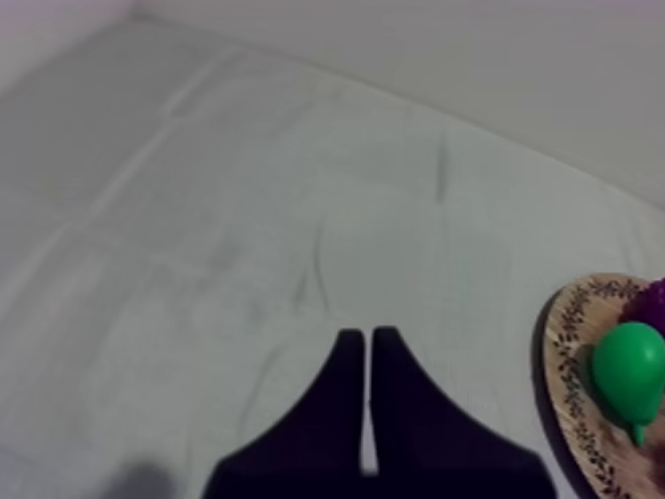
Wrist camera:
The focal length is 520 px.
| camera range to point (304, 162) (cm) | 49.7 |
| point (286, 341) camera depth (cm) | 34.5 |
| foreground pick, point (102, 469) vs point (655, 331) | point (102, 469) |
